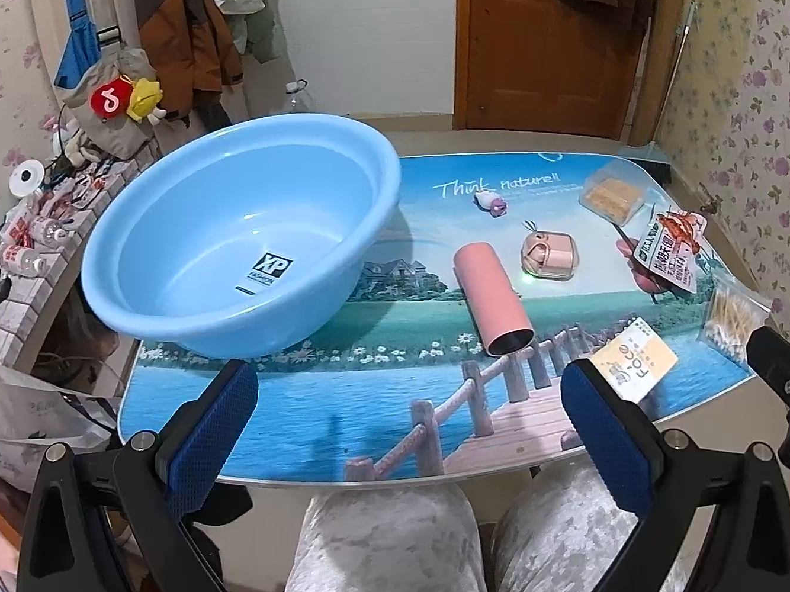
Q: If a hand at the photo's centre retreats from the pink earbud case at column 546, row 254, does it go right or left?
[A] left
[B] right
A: [A]
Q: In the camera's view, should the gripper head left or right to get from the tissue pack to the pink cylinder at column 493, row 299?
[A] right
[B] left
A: [B]
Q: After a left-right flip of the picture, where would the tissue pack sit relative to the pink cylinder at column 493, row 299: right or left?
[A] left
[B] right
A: [A]
